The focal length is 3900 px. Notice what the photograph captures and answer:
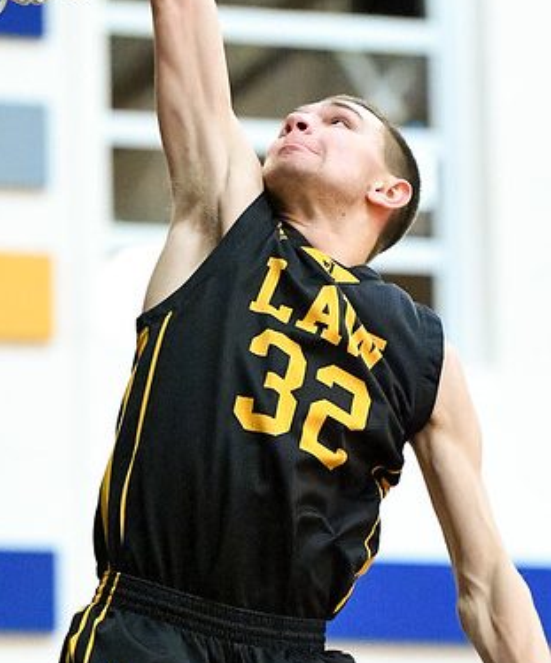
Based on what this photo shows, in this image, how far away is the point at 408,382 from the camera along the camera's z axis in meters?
6.66

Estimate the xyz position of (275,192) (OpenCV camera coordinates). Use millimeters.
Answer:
(0, -244, 6846)

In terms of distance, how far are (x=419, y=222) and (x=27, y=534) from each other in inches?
93.8

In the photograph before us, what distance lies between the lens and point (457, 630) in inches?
454

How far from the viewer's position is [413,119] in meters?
13.0

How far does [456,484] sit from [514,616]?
257mm

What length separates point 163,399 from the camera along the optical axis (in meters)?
6.41

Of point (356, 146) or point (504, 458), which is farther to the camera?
point (504, 458)

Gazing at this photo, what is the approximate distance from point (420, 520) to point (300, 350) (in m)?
5.08

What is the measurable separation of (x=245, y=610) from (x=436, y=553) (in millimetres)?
5197

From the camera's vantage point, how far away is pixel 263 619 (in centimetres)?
639

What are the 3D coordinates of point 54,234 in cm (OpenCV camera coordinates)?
(-63, -28, 1115)

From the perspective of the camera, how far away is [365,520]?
659 cm

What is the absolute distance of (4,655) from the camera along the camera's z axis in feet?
35.5

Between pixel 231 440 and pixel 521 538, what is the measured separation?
5.51m

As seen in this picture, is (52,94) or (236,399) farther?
(52,94)

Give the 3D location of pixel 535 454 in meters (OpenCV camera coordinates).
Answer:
(0.79, 0.38, 11.92)

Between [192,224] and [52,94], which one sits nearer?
[192,224]

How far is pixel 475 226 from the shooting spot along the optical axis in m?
12.5

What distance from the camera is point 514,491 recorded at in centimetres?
1182

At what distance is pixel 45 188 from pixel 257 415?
4.87 metres
